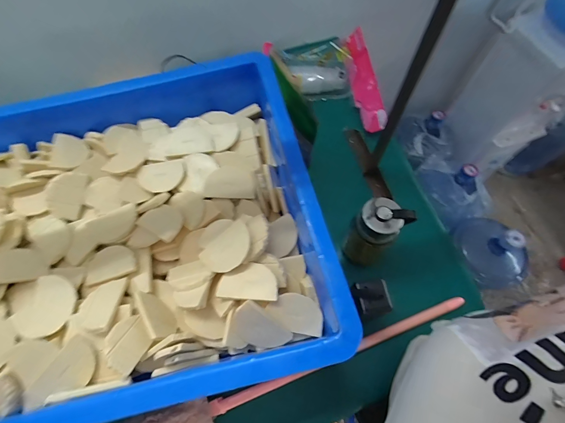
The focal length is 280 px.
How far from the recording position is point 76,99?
422 mm

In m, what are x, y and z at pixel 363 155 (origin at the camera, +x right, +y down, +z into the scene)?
(0.193, -0.133, 0.678)

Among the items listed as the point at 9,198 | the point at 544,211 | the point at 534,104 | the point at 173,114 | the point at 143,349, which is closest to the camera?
the point at 143,349

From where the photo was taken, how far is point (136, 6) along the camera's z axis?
30.71 inches

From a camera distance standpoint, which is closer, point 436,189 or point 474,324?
point 474,324

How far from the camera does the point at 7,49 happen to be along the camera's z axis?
30.74 inches

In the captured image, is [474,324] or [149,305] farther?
[149,305]

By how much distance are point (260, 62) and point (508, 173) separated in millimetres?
1403

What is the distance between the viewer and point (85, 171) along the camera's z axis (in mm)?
407

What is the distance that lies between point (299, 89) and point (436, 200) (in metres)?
0.624

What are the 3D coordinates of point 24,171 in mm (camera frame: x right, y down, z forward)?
(-357, -55, 394)

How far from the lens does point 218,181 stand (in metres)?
0.391

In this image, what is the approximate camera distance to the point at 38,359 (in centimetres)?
30.1

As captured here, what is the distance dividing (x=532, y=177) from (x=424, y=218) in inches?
44.68

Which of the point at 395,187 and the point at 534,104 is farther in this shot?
the point at 534,104

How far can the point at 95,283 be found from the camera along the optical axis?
0.355 m

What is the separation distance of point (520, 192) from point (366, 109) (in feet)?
3.818

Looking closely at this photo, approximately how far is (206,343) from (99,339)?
116 mm

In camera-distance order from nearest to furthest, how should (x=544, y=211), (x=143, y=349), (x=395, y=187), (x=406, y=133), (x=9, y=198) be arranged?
1. (x=143, y=349)
2. (x=9, y=198)
3. (x=395, y=187)
4. (x=406, y=133)
5. (x=544, y=211)

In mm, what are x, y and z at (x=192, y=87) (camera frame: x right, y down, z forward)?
(-143, -198, 454)

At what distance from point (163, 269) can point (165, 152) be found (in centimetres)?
16.5

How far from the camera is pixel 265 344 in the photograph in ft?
1.057

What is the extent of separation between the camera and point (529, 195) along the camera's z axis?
1.381 m
